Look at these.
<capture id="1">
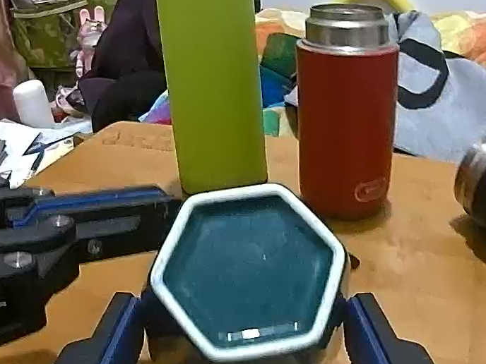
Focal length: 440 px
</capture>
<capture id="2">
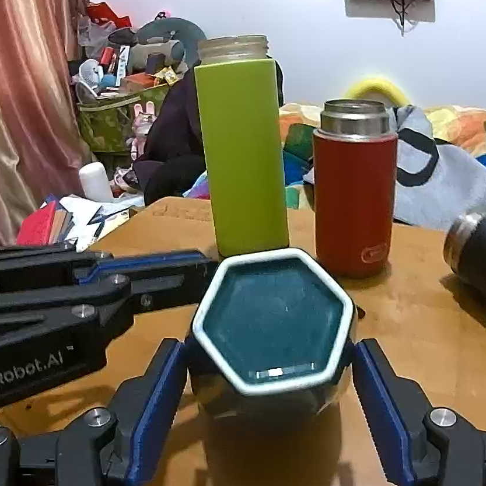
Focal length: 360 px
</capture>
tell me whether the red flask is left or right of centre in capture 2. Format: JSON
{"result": "right"}

